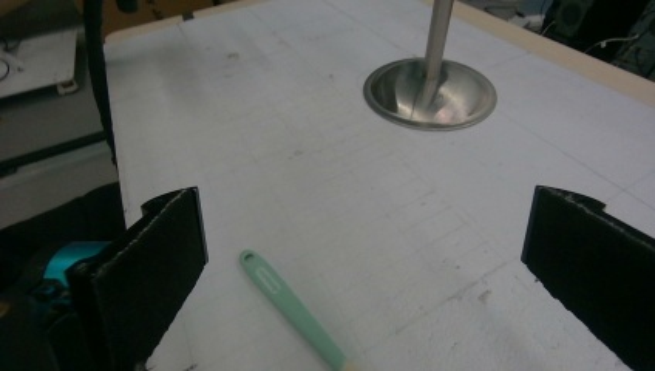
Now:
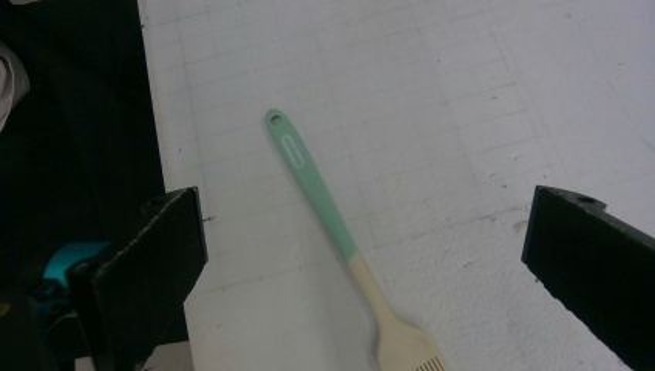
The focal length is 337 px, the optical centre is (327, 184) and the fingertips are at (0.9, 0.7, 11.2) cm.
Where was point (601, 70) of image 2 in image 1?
[489, 170]
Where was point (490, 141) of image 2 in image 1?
[432, 235]
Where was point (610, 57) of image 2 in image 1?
[492, 161]
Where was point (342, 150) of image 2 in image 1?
[312, 271]
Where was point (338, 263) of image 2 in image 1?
out of view
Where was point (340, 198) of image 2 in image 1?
[319, 313]
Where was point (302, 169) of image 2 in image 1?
[278, 294]
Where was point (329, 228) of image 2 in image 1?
[315, 342]
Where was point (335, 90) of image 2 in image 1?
[296, 225]
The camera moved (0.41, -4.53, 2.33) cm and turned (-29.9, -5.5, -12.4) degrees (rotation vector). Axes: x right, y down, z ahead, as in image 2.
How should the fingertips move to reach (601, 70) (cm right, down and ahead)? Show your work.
Same point in image 1: (489, 170)
Lens distortion: small
Without the rotation = (489, 170) rotated by (29.9, 5.5, 12.4) degrees = (581, 17)
Shift in y = 17 - 70 = -53 px
Pixels from centre = 17 - 184 = -167 px
Depth = (focal length * move down - pixels from centre * move ahead) / shift = (337 * (-4.53) - (-167) * 2.33) / (-53) = (-1526.61 - (-389.11)) / (-53) = -1137.5 / (-53) = 21.5 cm
Right of the camera: about 17.7 cm
Down from the camera: about -7.4 cm
Offset = (right, down, depth) - fingertips = (17.7, -7.4, 21.5) - (0.9, 0.7, 11.2) = (16.8, -8.1, 10.3) cm
If I closed now, would that point be between the fingertips? no
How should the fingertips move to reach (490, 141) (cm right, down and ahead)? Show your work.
Same point in image 1: (432, 235)
Lens distortion: small
Without the rotation = (432, 235) rotated by (29.9, 5.5, 12.4) degrees = (480, 81)
Shift in y = 81 - 141 = -60 px
Pixels from centre = 81 - 184 = -103 px
Depth = (focal length * move down - pixels from centre * move ahead) / shift = (337 * (-4.53) - (-103) * 2.33) / (-60) = (-1526.61 - (-239.99)) / (-60) = -1286.62 / (-60) = 21.4 cm
Right of the camera = (x - centre x) * depth / focal length = (490 - 327) * 21.4 / 337 = 10.4 cm
Down from the camera = (y - centre y) * depth / focal length = (141 - 184) * 21.4 / 337 = -2.7 cm
Offset = (right, down, depth) - fingertips = (10.4, -2.7, 21.4) - (0.9, 0.7, 11.2) = (9.5, -3.4, 10.2) cm
If I closed now, would that point be between the fingertips? no
